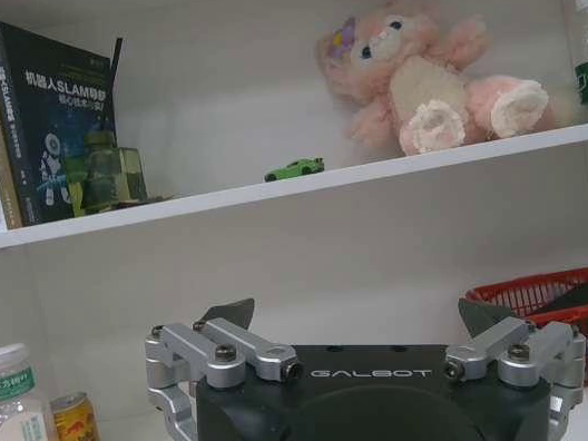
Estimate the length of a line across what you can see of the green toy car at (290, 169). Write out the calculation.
Actual span ≈ 7.9 cm
Opposite edges: (265, 174), (323, 163)
Span in pixels = sqrt((323 - 265)^2 + (174 - 163)^2) = 59 px
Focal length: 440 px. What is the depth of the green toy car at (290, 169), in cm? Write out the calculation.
Distance = focal length * actual span / span in pixels = 440 * 7.9 / 59 = 58.9 cm
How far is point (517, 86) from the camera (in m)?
0.53
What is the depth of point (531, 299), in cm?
73.3
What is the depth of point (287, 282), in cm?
74.2
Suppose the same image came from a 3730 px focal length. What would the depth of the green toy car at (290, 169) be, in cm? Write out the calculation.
Distance = focal length * actual span / span in pixels = 3730 * 7.9 / 59 = 499.4 cm
